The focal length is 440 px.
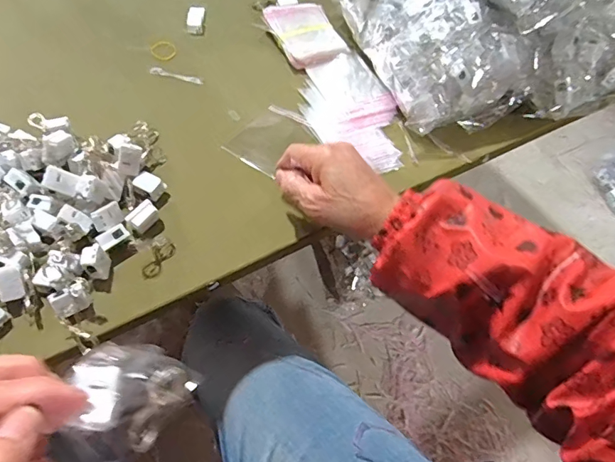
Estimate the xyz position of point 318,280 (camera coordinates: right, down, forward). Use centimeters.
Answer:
(2.3, 11.3, 100.7)

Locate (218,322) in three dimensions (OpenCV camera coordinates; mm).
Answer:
(-92, 94, 448)

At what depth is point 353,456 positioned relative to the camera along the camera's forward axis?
0.389 m

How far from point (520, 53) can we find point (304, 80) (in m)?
0.230

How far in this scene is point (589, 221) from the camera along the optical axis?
1206mm

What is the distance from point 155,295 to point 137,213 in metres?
0.078

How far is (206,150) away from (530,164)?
111.9 centimetres

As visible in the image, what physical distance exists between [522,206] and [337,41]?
84.7 cm

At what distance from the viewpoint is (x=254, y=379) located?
414mm

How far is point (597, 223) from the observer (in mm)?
1206

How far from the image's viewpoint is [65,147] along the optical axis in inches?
15.33

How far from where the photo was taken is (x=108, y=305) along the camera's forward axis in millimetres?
342

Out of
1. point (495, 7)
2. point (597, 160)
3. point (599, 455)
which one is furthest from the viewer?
point (597, 160)

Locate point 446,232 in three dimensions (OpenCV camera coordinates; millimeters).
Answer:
(96, 1, 314)

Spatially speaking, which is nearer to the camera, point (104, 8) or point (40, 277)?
point (40, 277)

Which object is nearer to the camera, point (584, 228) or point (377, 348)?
point (377, 348)

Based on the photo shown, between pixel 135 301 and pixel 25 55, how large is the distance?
1.183ft

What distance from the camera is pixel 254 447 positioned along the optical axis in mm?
405

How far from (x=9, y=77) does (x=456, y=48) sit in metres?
0.479

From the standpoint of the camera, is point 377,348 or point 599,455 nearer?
point 599,455

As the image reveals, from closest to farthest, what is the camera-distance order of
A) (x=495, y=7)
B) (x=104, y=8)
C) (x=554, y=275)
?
(x=554, y=275), (x=495, y=7), (x=104, y=8)

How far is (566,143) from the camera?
135.7 cm

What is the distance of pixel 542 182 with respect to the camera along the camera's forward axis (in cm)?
126.8
